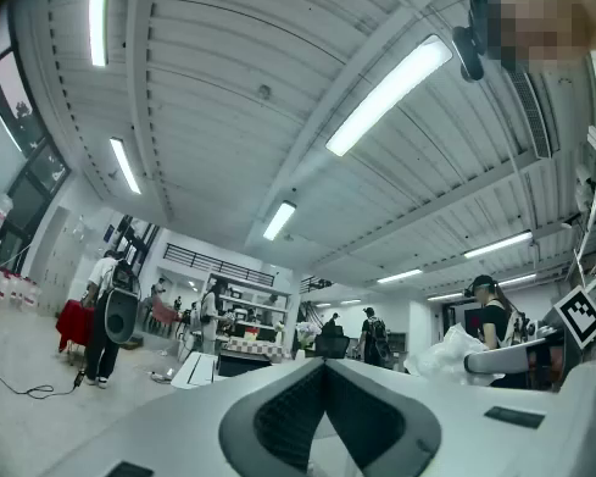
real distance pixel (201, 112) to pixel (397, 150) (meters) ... 2.237
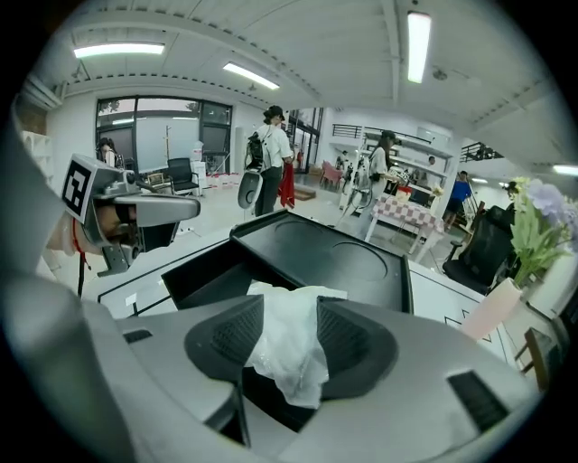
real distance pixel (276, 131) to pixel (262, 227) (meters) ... 1.496
